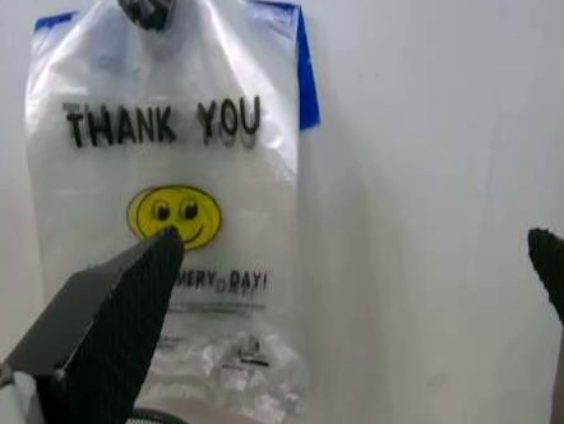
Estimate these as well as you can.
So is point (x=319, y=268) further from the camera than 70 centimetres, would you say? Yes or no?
No.

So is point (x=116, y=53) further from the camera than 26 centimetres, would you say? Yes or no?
Yes.

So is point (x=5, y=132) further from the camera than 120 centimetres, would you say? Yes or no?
No.

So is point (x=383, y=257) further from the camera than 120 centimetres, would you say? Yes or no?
No.

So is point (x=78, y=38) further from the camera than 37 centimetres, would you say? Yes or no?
Yes.

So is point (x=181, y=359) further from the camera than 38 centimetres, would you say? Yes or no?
Yes.

